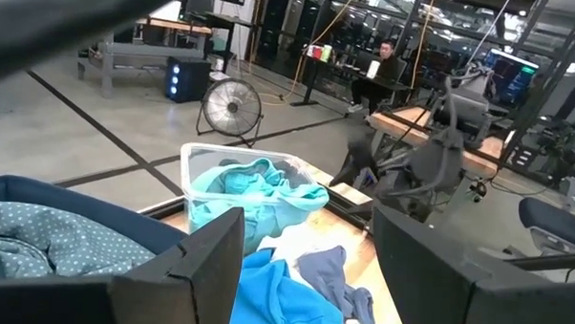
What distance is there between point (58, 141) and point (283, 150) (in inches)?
74.37

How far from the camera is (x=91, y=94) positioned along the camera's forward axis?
10.913ft

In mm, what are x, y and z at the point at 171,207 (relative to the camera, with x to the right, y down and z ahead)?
(-243, 96, 640)

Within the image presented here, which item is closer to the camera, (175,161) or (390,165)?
(390,165)

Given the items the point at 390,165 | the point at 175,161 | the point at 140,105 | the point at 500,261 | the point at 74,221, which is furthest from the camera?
the point at 140,105

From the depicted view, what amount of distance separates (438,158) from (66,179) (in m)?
2.253

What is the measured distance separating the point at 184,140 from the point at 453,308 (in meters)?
3.051

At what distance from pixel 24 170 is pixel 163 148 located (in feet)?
3.237

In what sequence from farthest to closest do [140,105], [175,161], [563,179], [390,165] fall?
[140,105], [175,161], [563,179], [390,165]

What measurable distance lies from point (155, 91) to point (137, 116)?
901mm

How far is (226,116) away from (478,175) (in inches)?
85.84

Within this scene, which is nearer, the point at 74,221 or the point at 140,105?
the point at 74,221

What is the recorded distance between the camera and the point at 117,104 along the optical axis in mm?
3249

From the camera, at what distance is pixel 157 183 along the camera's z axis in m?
2.217

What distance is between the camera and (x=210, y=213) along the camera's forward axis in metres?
0.475

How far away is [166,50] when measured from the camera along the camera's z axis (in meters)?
3.653

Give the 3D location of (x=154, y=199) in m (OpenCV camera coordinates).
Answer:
(-0.894, 0.250, 2.052)

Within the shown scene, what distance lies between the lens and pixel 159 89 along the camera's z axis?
158.54 inches

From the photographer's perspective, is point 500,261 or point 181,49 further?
point 181,49

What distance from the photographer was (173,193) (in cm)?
216.4

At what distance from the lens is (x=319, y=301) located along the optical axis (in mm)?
489

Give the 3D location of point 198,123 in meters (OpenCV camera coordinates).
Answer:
(-0.970, -0.413, 3.347)

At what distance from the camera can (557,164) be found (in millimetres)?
1753
